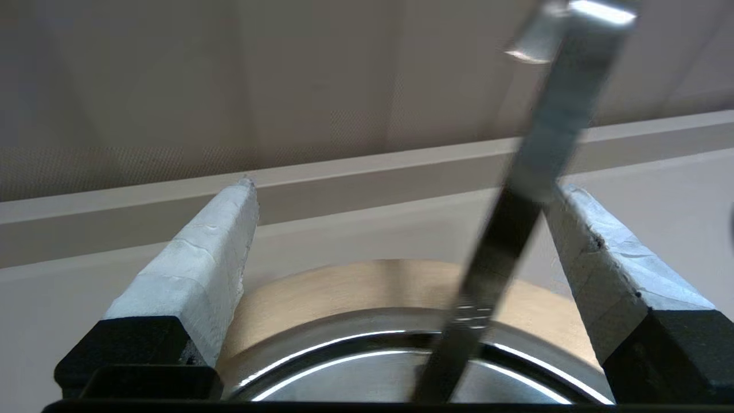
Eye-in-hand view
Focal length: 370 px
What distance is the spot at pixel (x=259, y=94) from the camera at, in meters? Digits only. 0.198
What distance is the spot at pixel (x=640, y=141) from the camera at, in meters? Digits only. 0.259
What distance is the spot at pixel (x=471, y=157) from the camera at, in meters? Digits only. 0.222
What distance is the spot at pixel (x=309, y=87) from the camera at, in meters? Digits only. 0.202
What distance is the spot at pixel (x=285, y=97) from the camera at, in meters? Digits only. 0.203
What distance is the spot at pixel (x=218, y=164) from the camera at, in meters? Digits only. 0.216
